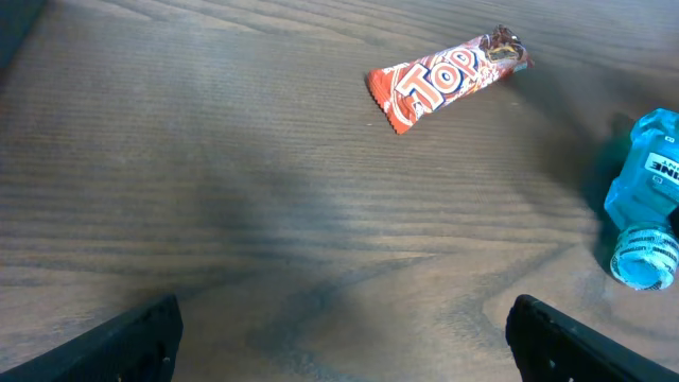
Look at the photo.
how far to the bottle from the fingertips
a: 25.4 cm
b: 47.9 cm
a
